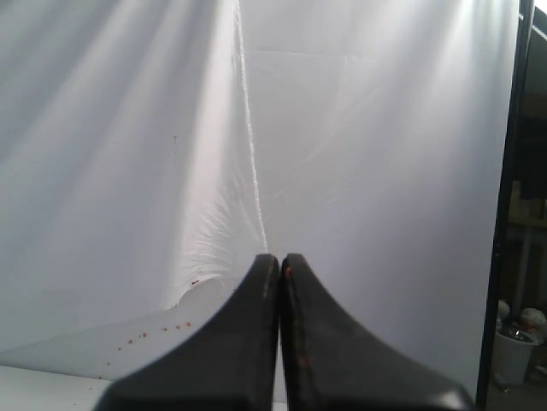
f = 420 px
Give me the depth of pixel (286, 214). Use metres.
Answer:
It's roughly 0.816 m from the lens.
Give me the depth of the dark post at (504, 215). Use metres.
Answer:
It's roughly 0.791 m from the lens.
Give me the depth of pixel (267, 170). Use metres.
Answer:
It's roughly 0.811 m from the lens.
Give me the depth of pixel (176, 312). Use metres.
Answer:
It's roughly 0.838 m from the lens.
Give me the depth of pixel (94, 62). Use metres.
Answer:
It's roughly 0.789 m from the lens.
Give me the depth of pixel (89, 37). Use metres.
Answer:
It's roughly 0.788 m from the lens.
